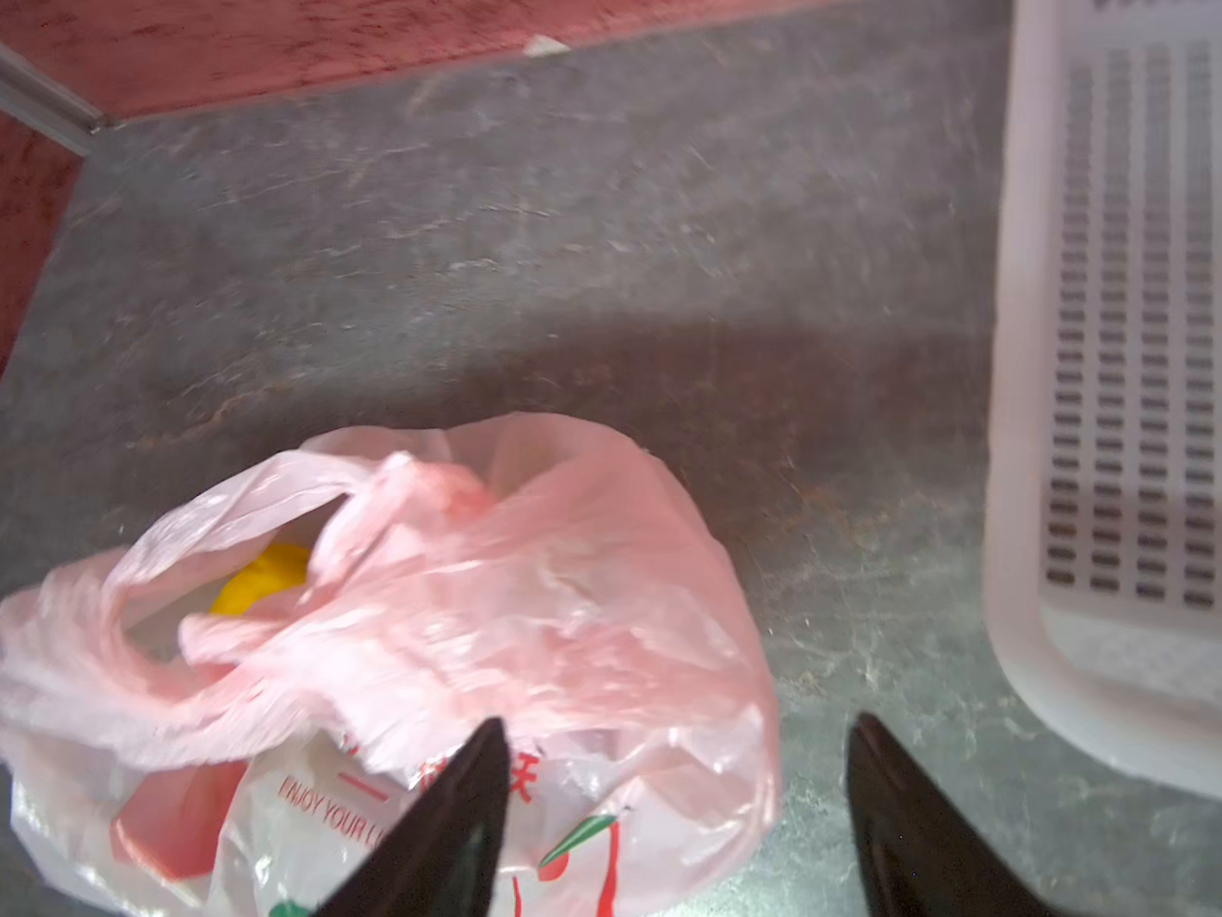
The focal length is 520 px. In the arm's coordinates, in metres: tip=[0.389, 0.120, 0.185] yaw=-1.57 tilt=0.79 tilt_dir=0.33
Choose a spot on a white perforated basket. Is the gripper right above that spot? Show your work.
White perforated basket: pixel (1203, 540)
Where the gripper would land: (774, 657)
Gap right in the image ≈ 0.177 m
Gap up in the image ≈ 0.046 m
Image right, in the arm's axes = (cos(yaw), sin(yaw)) = (cos(-1.57), sin(-1.57)) = (0.001, -1.000)
Image up, in the arm's axes = (-sin(yaw), cos(yaw)) = (1.000, 0.001)
Move = gap right × image right + gap up × image up = 0.177 × (0.001, -1.000) + 0.046 × (1.000, 0.001) = (0.046, -0.177) m
New position = tip + move = (0.389, 0.120) + (0.046, -0.177) = (0.435, -0.057) m
Distance to move = √(0.046² + (-0.177)²) = 0.183 m
Lined up (within 0.02 m)? 0.183 ≥ 0.02, so no
